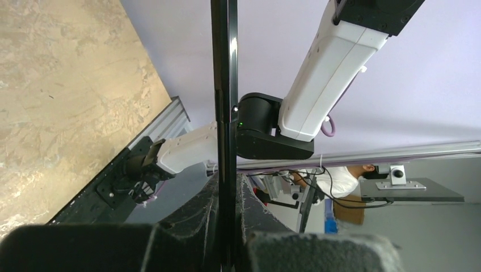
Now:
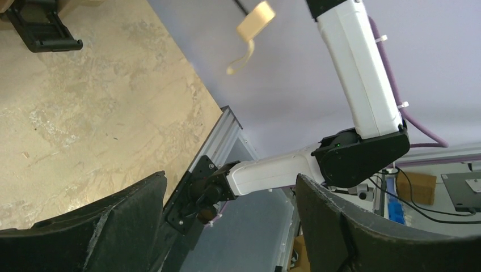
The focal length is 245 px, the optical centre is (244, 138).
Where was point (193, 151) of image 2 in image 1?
[136, 129]
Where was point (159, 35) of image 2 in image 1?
[116, 13]
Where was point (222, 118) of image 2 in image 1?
[170, 106]
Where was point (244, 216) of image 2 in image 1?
[180, 205]
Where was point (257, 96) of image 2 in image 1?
[206, 89]
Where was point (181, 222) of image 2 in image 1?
[111, 194]
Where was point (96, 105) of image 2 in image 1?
[34, 58]
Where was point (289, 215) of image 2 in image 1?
hidden
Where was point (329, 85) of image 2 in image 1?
[270, 85]
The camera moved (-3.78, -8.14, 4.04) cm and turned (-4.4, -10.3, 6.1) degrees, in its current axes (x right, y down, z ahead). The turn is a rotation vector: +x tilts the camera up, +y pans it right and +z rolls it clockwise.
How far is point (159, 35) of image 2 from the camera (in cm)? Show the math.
Match in image 1: (116, 13)
Lens distortion: small
Corrected for the turn = (116, 13) rotated by (4.4, 10.3, -6.1) degrees = (151, 11)
Shift in y = 11 - 35 = -24 px
Pixels from centre = 11 - 138 = -127 px
Depth = (focal length * move down - pixels from centre * move ahead) / shift = (245 * (-8.14) - (-127) * 4.04) / (-24) = (-1994.3 - (-513.08)) / (-24) = -1481.22 / (-24) = 61.7 cm
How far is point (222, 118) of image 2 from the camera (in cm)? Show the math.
Match in image 1: (170, 106)
Lens distortion: small
Corrected for the turn = (170, 106) rotated by (4.4, 10.3, -6.1) degrees = (212, 94)
Shift in y = 94 - 118 = -24 px
Pixels from centre = 94 - 138 = -44 px
Depth = (focal length * move down - pixels from centre * move ahead) / shift = (245 * (-8.14) - (-44) * 4.04) / (-24) = (-1994.3 - (-177.76)) / (-24) = -1816.54 / (-24) = 75.7 cm
